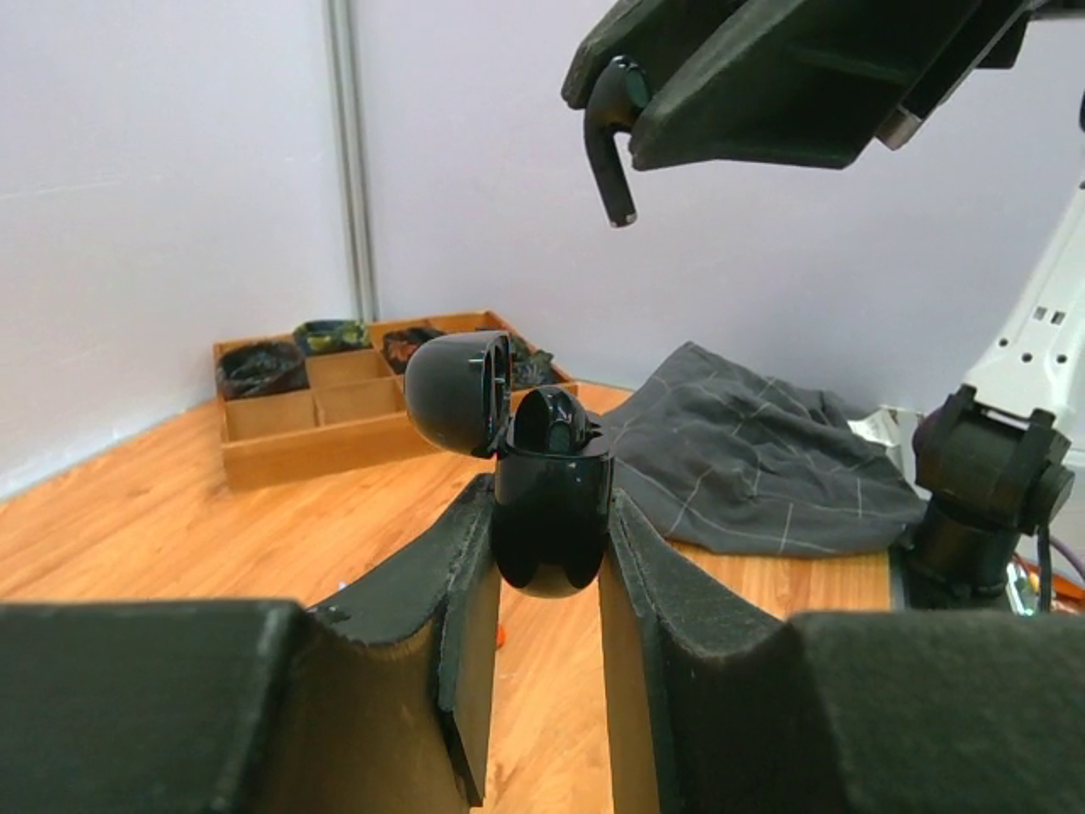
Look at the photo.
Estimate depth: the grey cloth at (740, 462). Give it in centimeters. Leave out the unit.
58.0

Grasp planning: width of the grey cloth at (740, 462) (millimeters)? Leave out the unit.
278

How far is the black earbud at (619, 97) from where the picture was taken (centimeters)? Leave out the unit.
12.5

